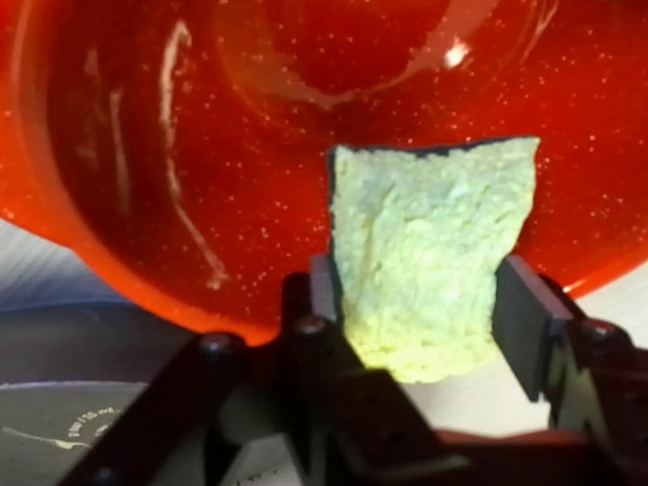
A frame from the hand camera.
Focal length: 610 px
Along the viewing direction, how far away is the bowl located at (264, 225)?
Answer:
Approximately 18.1 cm.
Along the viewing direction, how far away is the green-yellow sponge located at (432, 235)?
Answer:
Approximately 15.7 cm.
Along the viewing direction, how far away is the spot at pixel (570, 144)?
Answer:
Approximately 17.9 cm.
